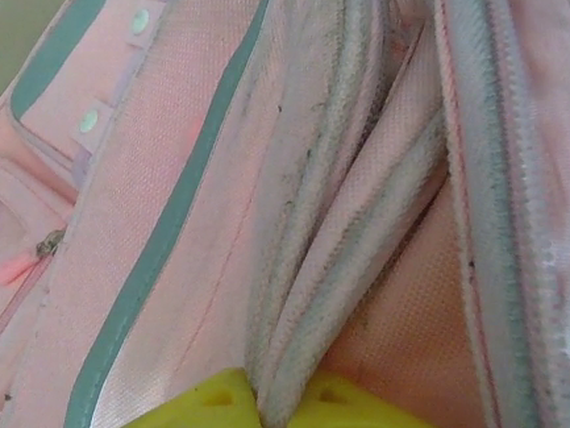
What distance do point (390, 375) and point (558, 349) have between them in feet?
0.087

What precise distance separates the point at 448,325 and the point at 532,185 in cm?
2.5

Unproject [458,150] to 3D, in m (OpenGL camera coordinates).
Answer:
(0.025, 0.009, -0.075)

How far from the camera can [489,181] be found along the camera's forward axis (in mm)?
71

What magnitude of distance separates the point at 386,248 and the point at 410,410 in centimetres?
2.6

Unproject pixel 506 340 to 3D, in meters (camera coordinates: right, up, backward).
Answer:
(0.029, -0.017, -0.069)

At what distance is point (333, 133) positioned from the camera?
85 millimetres

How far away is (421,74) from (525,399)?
0.049m

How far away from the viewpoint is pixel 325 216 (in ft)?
0.270

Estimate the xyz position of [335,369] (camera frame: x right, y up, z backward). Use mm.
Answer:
(8, -25, -85)

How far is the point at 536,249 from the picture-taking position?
6.8 centimetres

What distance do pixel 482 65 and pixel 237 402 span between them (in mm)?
62

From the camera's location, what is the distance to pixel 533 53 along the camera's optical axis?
0.264 feet

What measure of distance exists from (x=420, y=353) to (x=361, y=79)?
4.5 cm

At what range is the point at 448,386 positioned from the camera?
8.0 cm

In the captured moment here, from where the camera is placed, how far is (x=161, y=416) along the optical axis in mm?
74

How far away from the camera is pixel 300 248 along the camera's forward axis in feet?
0.271

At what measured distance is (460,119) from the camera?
2.94 inches
